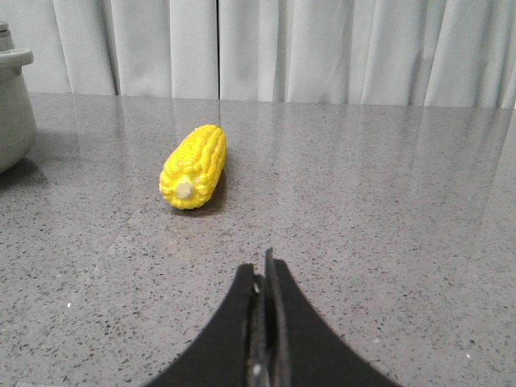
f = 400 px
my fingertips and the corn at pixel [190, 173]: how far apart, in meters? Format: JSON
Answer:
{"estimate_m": 0.220}
